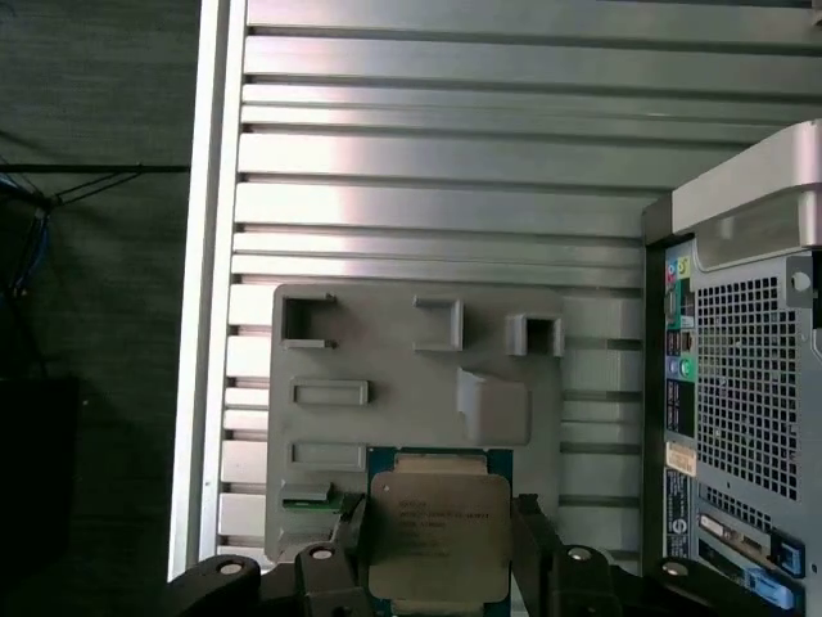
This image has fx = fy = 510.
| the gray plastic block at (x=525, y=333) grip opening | 4 cm |
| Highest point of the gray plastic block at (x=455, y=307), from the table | 4 cm |
